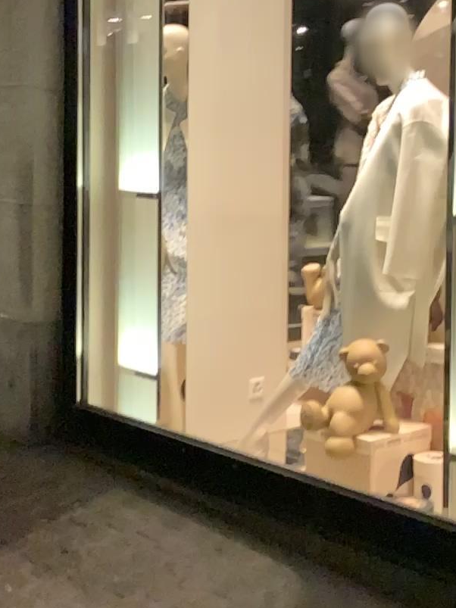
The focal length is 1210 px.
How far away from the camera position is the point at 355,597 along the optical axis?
3369 millimetres

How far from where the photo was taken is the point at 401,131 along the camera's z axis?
4051 mm

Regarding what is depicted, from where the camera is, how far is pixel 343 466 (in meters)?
4.02

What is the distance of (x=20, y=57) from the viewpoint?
4400mm

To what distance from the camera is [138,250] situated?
4836 mm

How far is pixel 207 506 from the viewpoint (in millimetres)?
3978

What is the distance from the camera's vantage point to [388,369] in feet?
13.7
